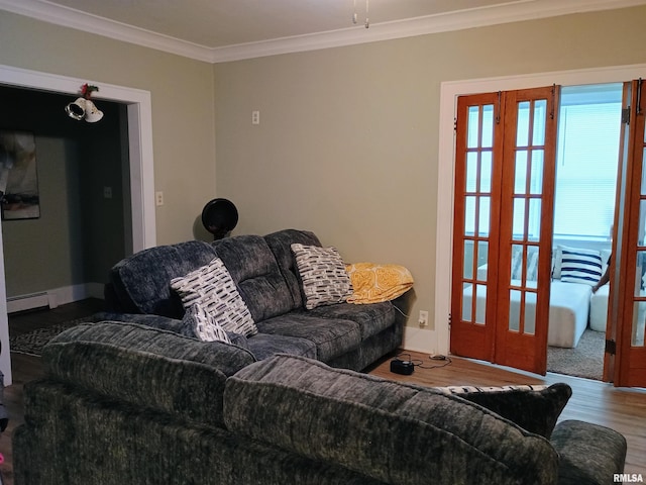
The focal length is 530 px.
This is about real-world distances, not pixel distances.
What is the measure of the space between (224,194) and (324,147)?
3.89 feet

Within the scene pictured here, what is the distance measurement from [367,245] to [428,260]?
0.54 meters

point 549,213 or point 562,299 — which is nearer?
point 549,213

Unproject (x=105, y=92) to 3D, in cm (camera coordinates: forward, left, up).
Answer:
(400, 165, 113)

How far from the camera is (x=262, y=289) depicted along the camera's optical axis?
3.58 meters

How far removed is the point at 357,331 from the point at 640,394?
1877mm

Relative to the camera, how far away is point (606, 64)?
3398 millimetres

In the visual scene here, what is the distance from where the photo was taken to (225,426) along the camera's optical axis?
1233 millimetres

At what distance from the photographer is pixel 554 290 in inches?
191

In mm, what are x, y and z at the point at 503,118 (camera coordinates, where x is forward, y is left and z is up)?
(3723, -1268, 870)

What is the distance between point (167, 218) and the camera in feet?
15.2

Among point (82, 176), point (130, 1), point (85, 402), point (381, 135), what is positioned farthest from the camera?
point (82, 176)

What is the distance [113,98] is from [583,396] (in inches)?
156

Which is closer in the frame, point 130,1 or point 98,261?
point 130,1

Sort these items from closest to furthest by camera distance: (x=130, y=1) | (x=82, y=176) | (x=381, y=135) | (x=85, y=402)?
(x=85, y=402)
(x=130, y=1)
(x=381, y=135)
(x=82, y=176)

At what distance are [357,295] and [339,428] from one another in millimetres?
2975

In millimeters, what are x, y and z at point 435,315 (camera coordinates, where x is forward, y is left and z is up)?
(4164, -886, -576)

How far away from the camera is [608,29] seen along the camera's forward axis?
3383 mm

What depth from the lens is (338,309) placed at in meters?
3.76

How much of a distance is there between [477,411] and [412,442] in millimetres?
147

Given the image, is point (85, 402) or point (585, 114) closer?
point (85, 402)

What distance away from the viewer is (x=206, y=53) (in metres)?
4.86

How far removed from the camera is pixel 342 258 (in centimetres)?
454
